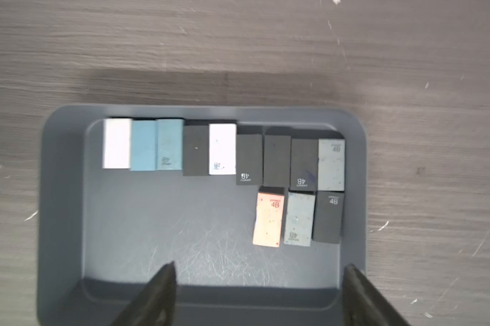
Where the grey eraser at pixel column 329, row 200 is the reference, is the pale blue eraser at pixel column 171, row 127 right or left of it in the photo?
left

To reach the grey eraser at pixel column 329, row 200, which vertical direction in the picture must the pale blue eraser at pixel column 171, row 127 travel?
down

